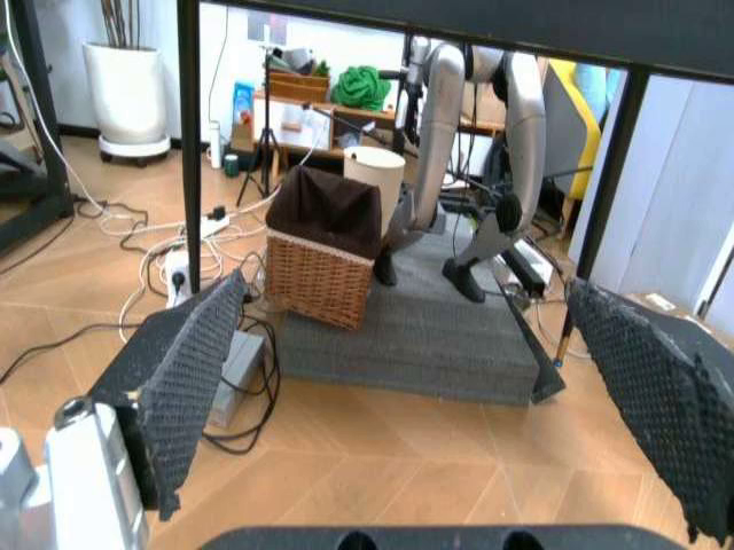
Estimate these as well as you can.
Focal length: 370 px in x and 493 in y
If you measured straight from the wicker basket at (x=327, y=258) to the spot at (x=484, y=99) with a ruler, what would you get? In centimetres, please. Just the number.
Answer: 173
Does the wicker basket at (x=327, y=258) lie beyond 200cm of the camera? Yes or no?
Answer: no
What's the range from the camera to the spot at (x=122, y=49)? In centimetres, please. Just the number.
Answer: 202
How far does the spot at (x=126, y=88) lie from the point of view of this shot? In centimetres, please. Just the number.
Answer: 208
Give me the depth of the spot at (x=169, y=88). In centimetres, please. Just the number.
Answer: 248
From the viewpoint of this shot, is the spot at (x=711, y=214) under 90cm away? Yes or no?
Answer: no
